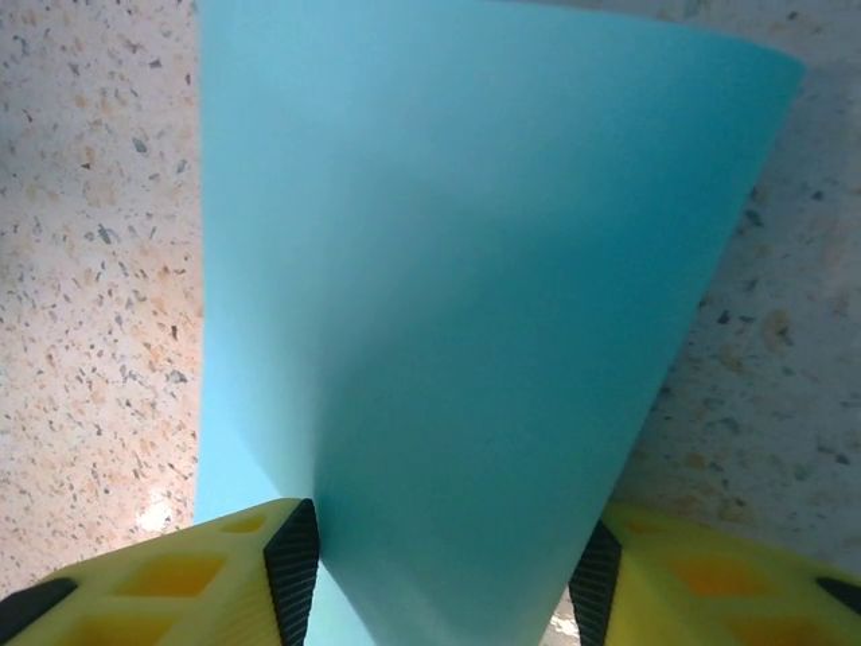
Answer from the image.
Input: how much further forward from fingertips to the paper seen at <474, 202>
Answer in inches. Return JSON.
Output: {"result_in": 0.4}
